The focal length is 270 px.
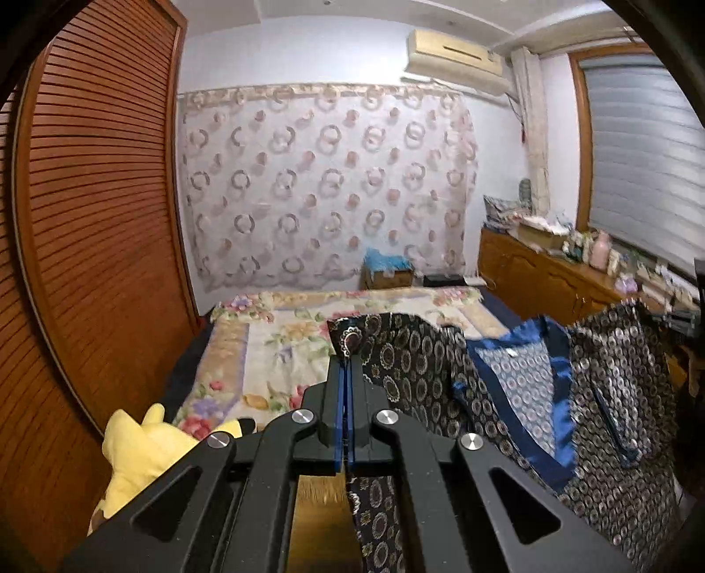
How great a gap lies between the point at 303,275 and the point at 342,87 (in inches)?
55.13

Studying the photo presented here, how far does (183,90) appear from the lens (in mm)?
1271

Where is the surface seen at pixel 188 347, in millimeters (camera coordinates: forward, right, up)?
(907, -600, -193)

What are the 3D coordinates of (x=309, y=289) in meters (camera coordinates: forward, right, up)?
(2.020, -0.265, 0.054)

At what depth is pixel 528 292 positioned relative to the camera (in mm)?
1555

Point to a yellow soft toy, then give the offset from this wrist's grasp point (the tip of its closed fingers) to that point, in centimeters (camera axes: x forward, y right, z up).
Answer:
(137, 454), offset (15.1, -33.0, -21.5)

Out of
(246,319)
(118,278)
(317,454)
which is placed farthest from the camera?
(246,319)

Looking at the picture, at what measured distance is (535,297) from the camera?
4.864 ft

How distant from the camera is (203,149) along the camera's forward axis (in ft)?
4.88

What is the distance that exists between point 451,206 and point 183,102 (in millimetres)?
2151

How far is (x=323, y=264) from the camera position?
1.96m

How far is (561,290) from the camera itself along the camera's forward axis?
1.25 meters

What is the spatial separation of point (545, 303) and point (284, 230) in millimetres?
1818

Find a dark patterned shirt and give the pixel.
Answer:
(507,388)

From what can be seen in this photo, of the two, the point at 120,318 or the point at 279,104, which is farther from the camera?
the point at 279,104

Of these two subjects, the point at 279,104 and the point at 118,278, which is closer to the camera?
the point at 118,278

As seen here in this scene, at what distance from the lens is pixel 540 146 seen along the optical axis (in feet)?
4.67

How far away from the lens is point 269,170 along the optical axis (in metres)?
1.65

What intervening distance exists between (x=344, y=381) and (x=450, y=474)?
55 millimetres
